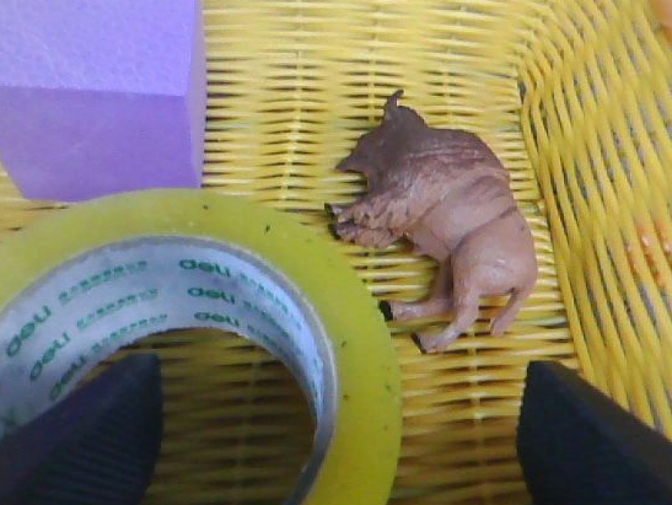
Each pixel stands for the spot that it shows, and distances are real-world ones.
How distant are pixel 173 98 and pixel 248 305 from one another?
63mm

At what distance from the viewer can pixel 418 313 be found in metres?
0.197

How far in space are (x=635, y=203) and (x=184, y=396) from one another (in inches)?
6.12

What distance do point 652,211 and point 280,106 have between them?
0.480 feet

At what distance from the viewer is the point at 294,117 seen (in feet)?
0.823

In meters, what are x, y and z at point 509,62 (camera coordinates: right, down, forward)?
(0.077, -0.084, 0.268)

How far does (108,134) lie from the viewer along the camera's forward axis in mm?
186

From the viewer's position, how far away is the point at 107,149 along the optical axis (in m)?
0.193

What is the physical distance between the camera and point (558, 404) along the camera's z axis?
0.099 meters

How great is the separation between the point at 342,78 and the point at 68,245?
0.150 meters

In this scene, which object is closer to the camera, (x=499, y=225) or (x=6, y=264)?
(x=6, y=264)

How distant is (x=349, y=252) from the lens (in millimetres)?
216

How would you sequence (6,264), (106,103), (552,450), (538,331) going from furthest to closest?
(538,331) → (106,103) → (6,264) → (552,450)

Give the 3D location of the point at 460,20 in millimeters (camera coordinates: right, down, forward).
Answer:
(54, -101, 264)

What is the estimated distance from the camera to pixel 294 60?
0.264 m

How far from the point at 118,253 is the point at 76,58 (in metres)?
0.061

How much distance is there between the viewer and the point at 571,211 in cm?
21.9

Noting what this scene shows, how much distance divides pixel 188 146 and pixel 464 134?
0.312 feet

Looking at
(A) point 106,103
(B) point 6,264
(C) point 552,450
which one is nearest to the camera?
(C) point 552,450

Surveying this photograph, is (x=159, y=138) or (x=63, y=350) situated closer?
(x=63, y=350)

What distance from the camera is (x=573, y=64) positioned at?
241 mm

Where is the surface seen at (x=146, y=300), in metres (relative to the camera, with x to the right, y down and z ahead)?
(-0.054, 0.014, 0.173)
